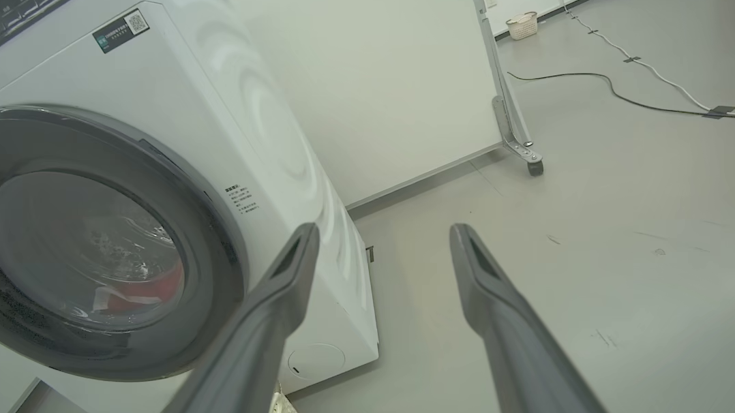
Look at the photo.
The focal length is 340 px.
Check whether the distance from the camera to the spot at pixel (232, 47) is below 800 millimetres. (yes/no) yes
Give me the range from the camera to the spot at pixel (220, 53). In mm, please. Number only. 523
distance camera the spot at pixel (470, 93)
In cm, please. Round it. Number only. 100
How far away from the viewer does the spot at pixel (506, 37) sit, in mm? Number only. 2537
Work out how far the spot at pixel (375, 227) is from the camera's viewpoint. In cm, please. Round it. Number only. 112
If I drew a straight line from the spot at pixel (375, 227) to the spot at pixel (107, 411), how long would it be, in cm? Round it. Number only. 81
